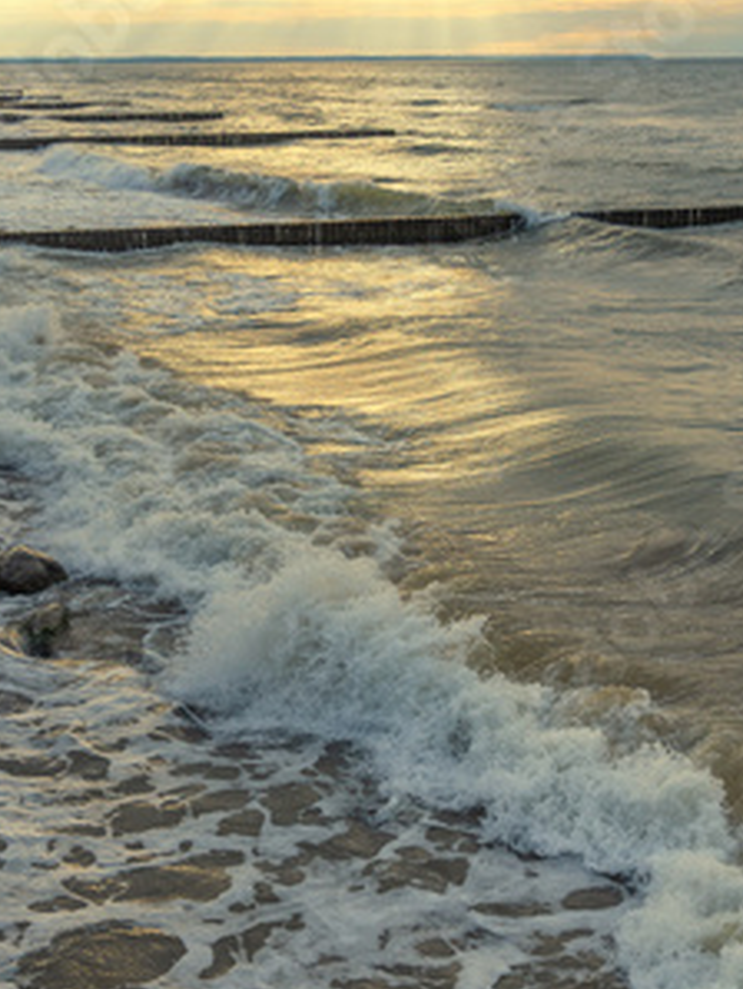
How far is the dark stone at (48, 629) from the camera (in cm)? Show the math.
Endpoints: (46, 605), (46, 658)
True size ≈ 31.3 cm
Apparent size = 658 − 605 = 53 px
Focal length ≈ 1190 px
Depth = focal length × true size / apparent size = 1190 × 31.3 / 53 = 702.8 cm
